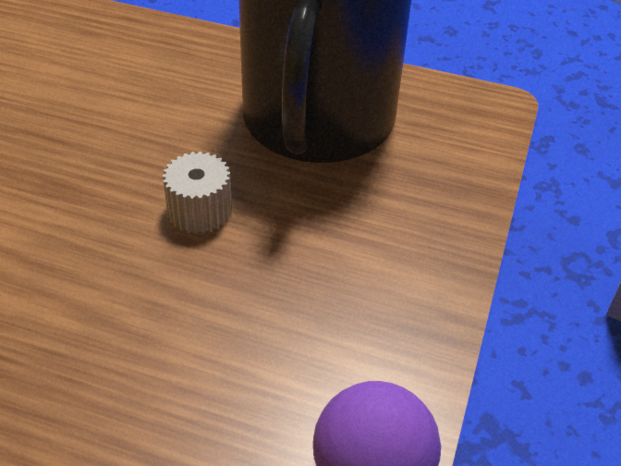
Q: Does the camera see the mug at (336, 74) from a shorter distance than pixel (570, 76)?
A: Yes.
Q: Quick one: pixel (408, 57) or pixel (317, 79), which is farther out from the camera?
A: Pixel (408, 57).
Q: I'm trying to figure out if the gear at (198, 192) or pixel (363, 401) is closer to the camera. Which?
A: Pixel (363, 401).
Q: Now find how far the gear at (198, 192) is from pixel (570, 76). Roughly is fine.
A: 23 centimetres.
Q: Let me know the depth of pixel (351, 253). Roughly is fine.
A: 38 centimetres.
Q: How far back from the lens is pixel (378, 94)? Roughly is fine.
A: 40 centimetres.
Q: Depth of pixel (393, 48) from the viewer? Roughly is fine.
A: 38 centimetres.
